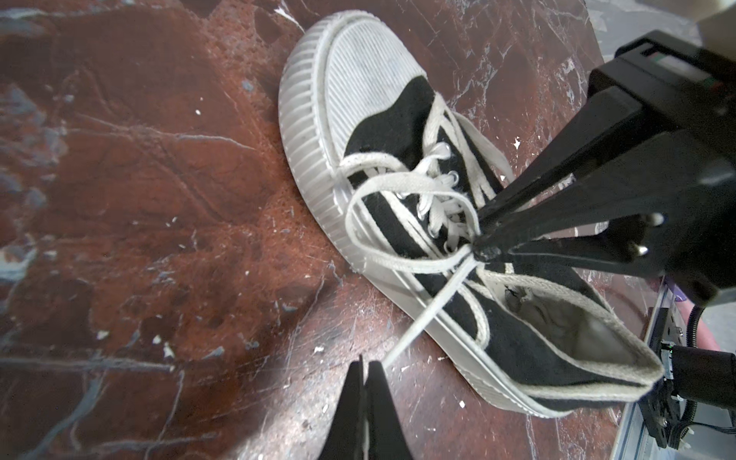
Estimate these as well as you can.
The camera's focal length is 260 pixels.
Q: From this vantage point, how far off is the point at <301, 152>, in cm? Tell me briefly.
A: Somewhere near 11.3 centimetres.
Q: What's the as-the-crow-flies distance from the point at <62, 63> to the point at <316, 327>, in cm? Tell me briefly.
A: 13.8 centimetres
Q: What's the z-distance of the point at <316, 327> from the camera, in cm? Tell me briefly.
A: Approximately 12.8 centimetres.
